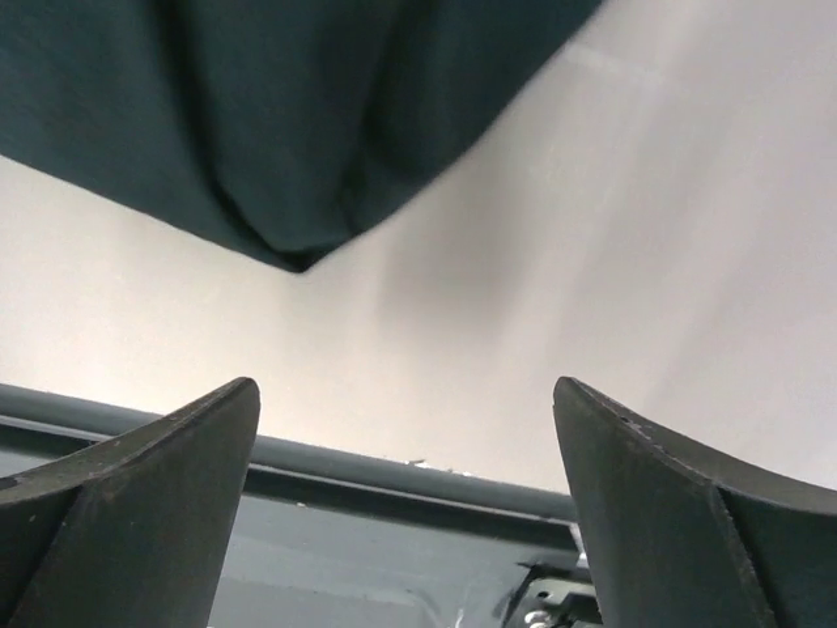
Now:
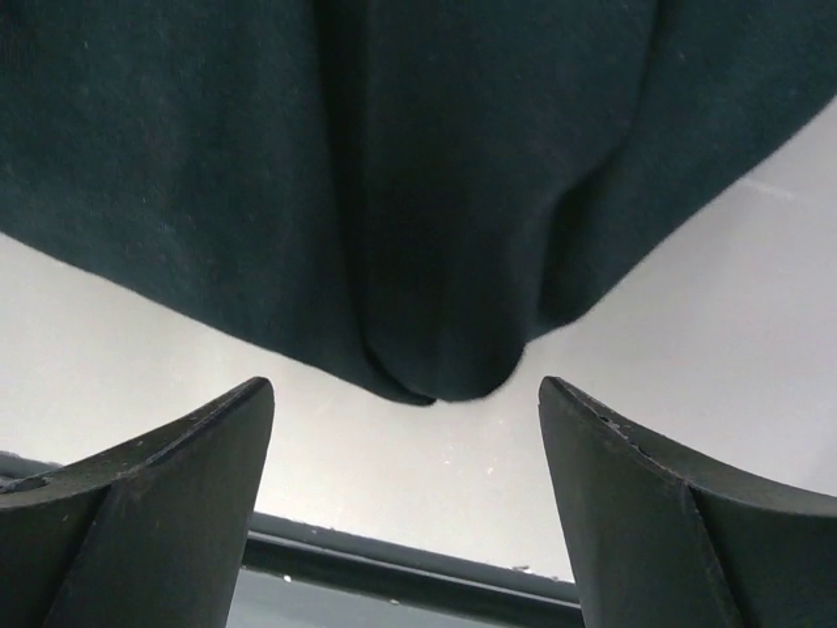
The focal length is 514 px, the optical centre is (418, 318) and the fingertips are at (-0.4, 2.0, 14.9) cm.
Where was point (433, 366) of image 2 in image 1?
[282, 203]
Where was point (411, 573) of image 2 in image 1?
[320, 482]
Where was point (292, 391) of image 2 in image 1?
[188, 270]
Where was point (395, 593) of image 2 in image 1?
[301, 496]
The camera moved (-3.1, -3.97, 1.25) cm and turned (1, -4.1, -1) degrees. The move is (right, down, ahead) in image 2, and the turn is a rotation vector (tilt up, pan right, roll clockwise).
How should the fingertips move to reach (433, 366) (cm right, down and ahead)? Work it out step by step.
Match in image 1: (282, 203)
Lens distortion: small
Without the rotation = (282, 203) rotated by (-1, 4.1, 1) degrees = (323, 212)
Parallax in y = 212 - 366 = -154 px
Pixels from centre = 212 - 318 = -106 px
Depth = (focal length * move down - pixels from centre * move ahead) / parallax = (514 * (-3.97) - (-106) * 1.25) / (-154) = (-2040.58 - (-132.5)) / (-154) = -1908.08 / (-154) = 12.4 cm
Right of the camera = (x - centre x) * depth / focal length = (433 - 418) * 12.4 / 514 = 0.4 cm
Down from the camera = (y - centre y) * depth / focal length = (366 - 318) * 12.4 / 514 = 1.2 cm
From the fingertips = (right, down, depth) - fingertips = (0.4, 1.2, 12.4) - (-0.4, 2.0, 14.9) = (0.8, -0.8, -2.5) cm
Between the fingers? no
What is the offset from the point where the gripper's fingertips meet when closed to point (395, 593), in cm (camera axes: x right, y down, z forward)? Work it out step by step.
Match in image 1: (301, 496)
Lens distortion: small
Without the rotation = (301, 496) rotated by (-1, 4.1, 1) degrees = (335, 502)
Parallax in y = 502 - 593 = -91 px
Pixels from centre = 502 - 318 = 184 px
Depth = (focal length * move down - pixels from centre * move ahead) / parallax = (514 * (-3.97) - 184 * 1.25) / (-91) = (-2040.58 - 230) / (-91) = -2270.58 / (-91) = 25.0 cm
Right of the camera = (x - centre x) * depth / focal length = (395 - 418) * 25.0 / 514 = -1.1 cm
Down from the camera = (y - centre y) * depth / focal length = (593 - 318) * 25.0 / 514 = 13.4 cm
From the fingertips = (right, down, depth) - fingertips = (-1.1, 13.4, 25.0) - (-0.4, 2.0, 14.9) = (-0.7, 11.4, 10.1) cm
Between the fingers? no
